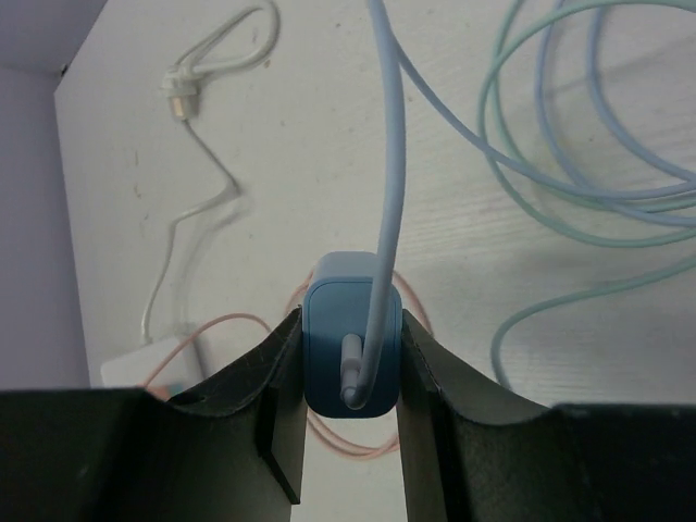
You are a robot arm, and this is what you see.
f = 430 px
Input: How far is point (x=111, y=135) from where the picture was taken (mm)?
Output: 525 mm
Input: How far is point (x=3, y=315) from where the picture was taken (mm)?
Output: 641 mm
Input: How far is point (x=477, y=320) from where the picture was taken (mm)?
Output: 206 mm
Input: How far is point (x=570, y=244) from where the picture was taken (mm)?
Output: 174 mm
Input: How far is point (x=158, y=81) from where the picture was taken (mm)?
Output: 420 mm
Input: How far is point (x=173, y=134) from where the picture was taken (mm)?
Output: 408 mm
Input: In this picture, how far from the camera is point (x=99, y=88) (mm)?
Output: 542 mm
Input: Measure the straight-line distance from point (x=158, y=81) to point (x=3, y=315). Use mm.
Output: 480 mm
